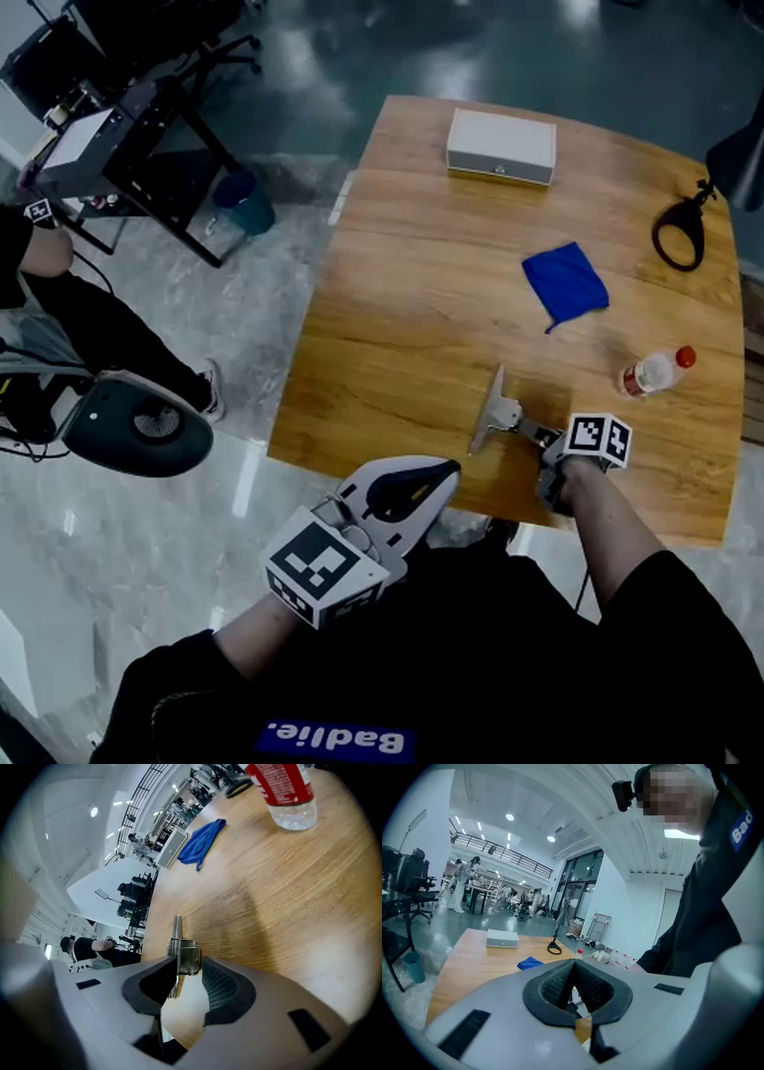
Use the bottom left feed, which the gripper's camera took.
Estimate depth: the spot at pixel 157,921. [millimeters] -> Around 390 mm.
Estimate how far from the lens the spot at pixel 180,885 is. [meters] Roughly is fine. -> Estimated at 0.28 m.
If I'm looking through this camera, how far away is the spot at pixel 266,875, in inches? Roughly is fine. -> Somewhere near 3 in.
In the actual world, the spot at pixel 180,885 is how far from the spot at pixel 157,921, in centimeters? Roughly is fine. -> Close to 20 cm.
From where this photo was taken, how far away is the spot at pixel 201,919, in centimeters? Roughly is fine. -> 16 cm, roughly.
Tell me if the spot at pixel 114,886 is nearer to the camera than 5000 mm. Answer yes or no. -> yes
